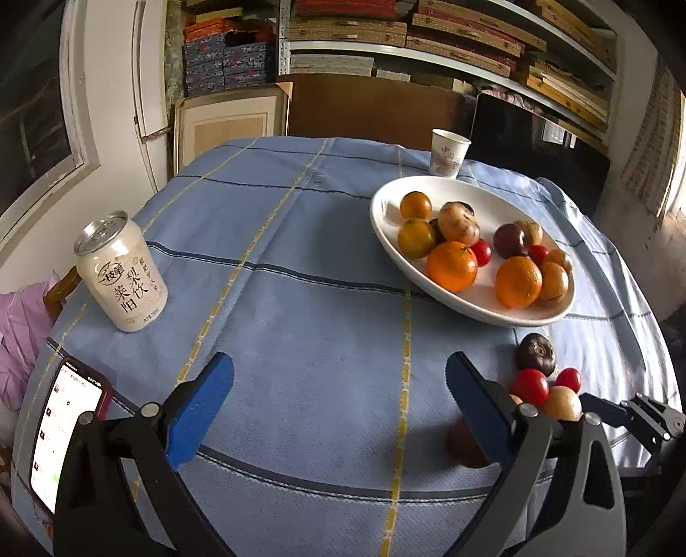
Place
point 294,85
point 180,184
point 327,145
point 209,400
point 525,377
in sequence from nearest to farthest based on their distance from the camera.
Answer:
point 209,400 → point 525,377 → point 180,184 → point 327,145 → point 294,85

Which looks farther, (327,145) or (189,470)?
(327,145)

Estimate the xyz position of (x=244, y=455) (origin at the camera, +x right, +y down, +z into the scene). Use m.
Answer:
(-0.058, 0.106, 0.129)

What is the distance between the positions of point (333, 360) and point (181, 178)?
0.38m

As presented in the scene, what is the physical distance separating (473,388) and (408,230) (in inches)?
6.71

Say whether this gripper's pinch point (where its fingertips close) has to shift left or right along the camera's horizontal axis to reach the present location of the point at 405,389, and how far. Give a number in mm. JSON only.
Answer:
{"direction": "right", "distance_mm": 46}

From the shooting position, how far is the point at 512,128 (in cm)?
87.9

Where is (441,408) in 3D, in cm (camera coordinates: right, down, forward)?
(7.1, 8.7, 15.7)

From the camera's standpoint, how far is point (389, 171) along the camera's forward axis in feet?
1.40

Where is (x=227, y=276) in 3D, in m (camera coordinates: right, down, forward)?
(-0.103, -0.006, 0.230)

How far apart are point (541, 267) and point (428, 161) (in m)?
0.36

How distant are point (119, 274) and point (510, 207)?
0.46 m

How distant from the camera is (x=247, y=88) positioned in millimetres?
973

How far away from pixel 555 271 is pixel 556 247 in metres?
0.10

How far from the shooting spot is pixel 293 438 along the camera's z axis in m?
0.14

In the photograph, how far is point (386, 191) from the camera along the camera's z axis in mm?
292

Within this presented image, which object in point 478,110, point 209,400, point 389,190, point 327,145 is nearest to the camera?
point 209,400

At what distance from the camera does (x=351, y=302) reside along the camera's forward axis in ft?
0.72

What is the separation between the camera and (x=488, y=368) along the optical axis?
178mm

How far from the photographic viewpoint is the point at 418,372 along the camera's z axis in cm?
17.7

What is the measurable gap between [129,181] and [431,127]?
1487 mm

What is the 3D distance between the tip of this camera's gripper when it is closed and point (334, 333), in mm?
67

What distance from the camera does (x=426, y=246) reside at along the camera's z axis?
228 millimetres

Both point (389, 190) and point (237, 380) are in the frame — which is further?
point (389, 190)

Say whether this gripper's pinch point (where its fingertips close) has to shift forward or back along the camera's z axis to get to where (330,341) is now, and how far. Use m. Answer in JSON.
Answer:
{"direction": "forward", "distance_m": 0.061}

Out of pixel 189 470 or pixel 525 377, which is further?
pixel 525 377

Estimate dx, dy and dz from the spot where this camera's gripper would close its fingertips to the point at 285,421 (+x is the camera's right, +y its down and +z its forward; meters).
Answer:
(-0.034, 0.053, 0.017)
